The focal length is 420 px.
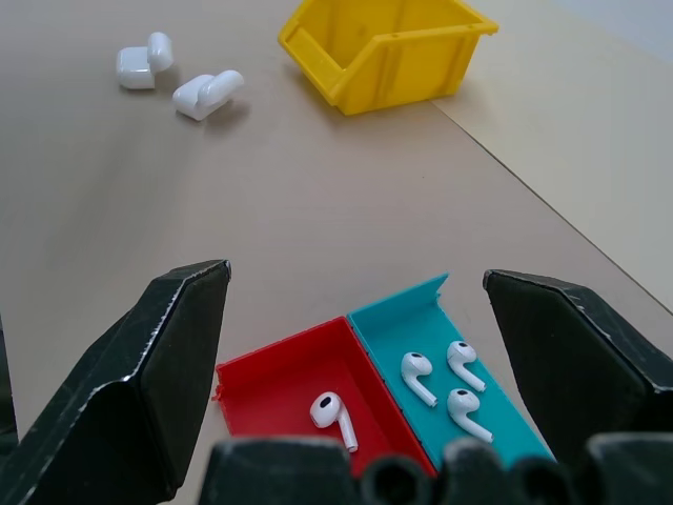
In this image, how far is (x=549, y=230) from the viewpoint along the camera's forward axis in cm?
31.4

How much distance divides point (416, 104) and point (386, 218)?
0.164 m

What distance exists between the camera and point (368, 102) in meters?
0.372

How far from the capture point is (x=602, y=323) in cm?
6.6

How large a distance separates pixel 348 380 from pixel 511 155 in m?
0.266

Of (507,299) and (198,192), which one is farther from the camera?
(198,192)

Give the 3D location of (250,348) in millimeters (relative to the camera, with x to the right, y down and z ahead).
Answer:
(-45, 55, 228)

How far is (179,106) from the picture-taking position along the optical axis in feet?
1.128

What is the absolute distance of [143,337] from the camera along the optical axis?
0.062 m

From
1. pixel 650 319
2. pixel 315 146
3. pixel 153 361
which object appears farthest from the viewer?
pixel 315 146

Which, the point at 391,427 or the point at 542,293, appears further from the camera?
the point at 391,427

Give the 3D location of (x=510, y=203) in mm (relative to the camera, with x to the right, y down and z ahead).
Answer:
(142, -36, 330)

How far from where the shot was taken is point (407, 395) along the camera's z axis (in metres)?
0.218

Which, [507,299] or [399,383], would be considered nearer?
[507,299]

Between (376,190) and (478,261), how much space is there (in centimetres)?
9.2

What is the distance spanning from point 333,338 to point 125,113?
27.2cm

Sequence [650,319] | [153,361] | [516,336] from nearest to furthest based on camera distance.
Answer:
1. [153,361]
2. [516,336]
3. [650,319]

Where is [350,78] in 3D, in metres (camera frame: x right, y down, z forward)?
(0.015, -0.139, 0.339)

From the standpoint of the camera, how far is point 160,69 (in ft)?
1.190

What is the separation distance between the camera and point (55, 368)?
0.209 metres

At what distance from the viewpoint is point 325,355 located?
220mm

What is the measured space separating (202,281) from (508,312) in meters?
0.066

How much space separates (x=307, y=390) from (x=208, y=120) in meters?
0.250
